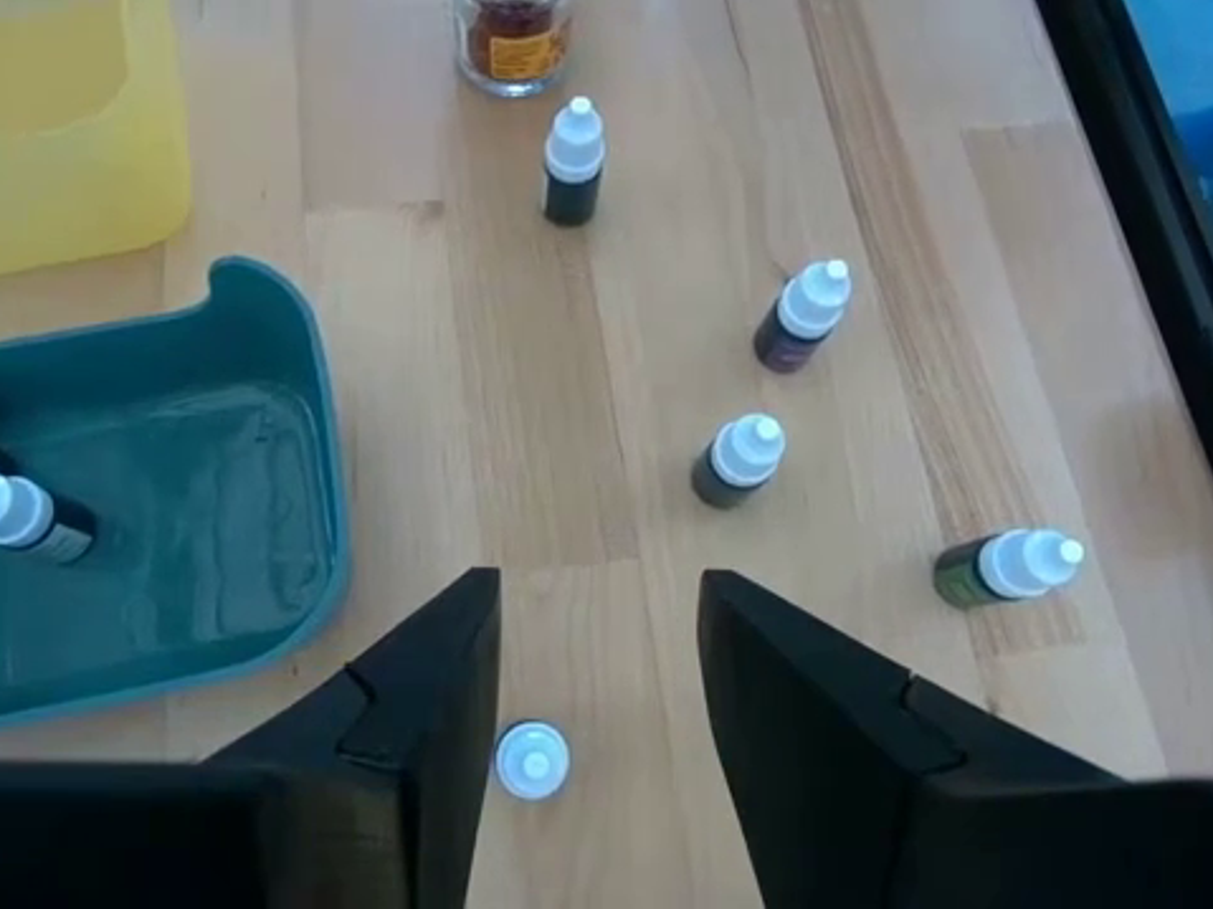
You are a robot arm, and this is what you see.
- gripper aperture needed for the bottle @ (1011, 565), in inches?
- 0.7in
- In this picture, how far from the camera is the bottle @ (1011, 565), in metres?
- 0.214m
